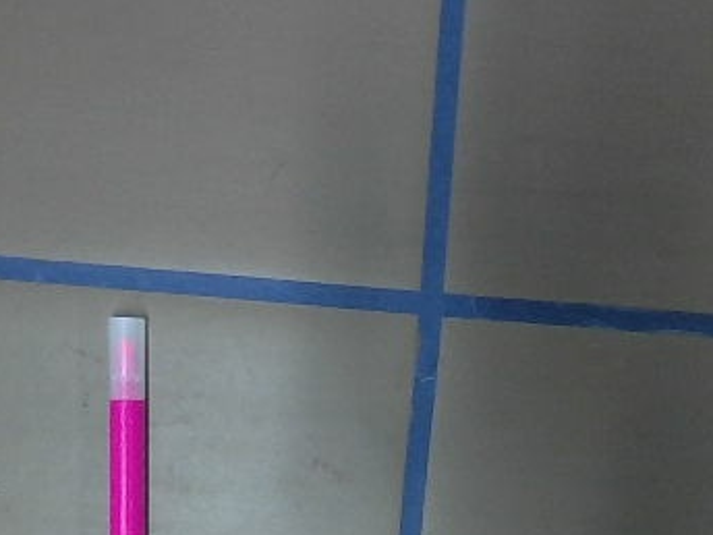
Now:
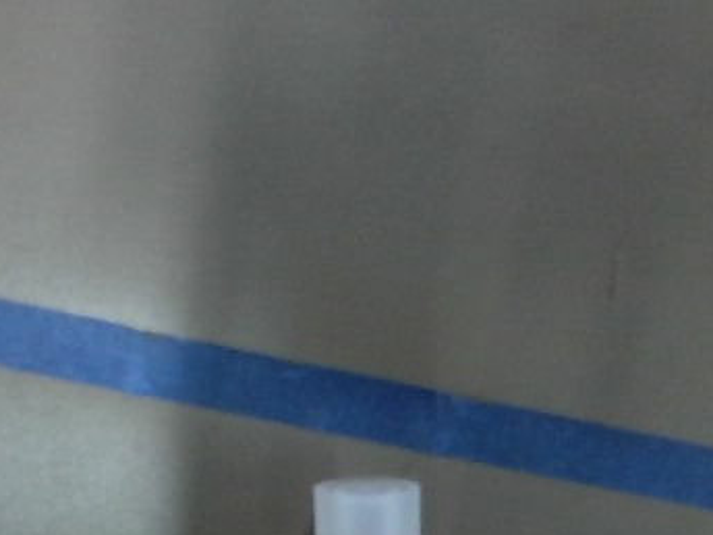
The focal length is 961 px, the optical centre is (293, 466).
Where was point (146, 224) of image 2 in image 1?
[38, 222]
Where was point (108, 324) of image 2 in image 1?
[29, 258]
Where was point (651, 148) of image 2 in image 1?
[213, 169]
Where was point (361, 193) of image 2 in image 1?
[110, 201]
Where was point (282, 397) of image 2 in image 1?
[93, 277]
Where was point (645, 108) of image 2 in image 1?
[208, 155]
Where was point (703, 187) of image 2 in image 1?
[236, 180]
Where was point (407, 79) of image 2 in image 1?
[120, 158]
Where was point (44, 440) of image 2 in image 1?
[13, 302]
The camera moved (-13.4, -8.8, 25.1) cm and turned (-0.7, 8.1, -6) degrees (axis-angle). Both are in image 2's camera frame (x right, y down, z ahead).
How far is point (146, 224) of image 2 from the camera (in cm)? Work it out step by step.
Same point in image 1: (38, 222)
Lens distortion: small
With the camera's turn undone = (38, 222) rotated by (0.7, -8.1, 6) degrees = (-85, 163)
Disparity in x = -85 - 146 = -231 px
Pixels from centre = -85 - 293 = -378 px
Depth = (focal length * move right - pixels from centre * move ahead) / disparity = (961 * (-13.4) - (-378) * 25.1) / (-231) = (-12877.4 - (-9487.8)) / (-231) = -3389.6 / (-231) = 14.7 cm
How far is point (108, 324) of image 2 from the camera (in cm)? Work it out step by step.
Same point in image 1: (29, 258)
Lens distortion: small
With the camera's turn undone = (29, 258) rotated by (0.7, -8.1, 6) degrees = (-99, 200)
Disparity in x = -99 - 108 = -207 px
Pixels from centre = -99 - 293 = -392 px
Depth = (focal length * move right - pixels from centre * move ahead) / disparity = (961 * (-13.4) - (-392) * 25.1) / (-207) = (-12877.4 - (-9839.2)) / (-207) = -3038.2 / (-207) = 14.7 cm
